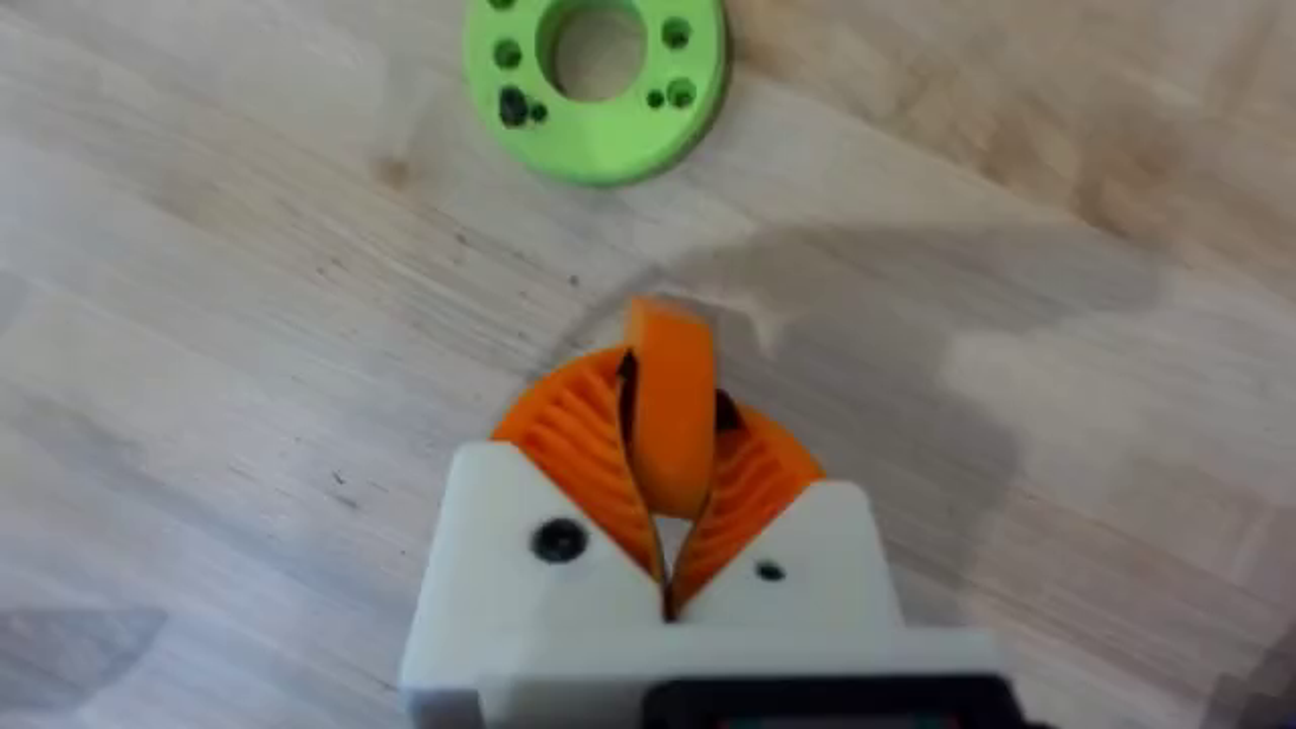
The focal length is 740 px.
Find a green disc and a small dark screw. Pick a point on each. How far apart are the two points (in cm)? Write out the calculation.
Green disc: at (596, 142), depth ~ 24.9 cm
Small dark screw: at (559, 539), depth ~ 14.3 cm
Gap in the image plane ~ 10.7 cm
Depth gap = 24.9 - 14.3 = 10.6 cm
Total distance = sqrt(gap in the image plane**2 + depth gap**2) = sqrt(10.7**2 + 10.6**2) = 15.1 cm
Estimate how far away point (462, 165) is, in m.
0.274
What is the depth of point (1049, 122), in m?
0.253
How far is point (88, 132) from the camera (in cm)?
28.7
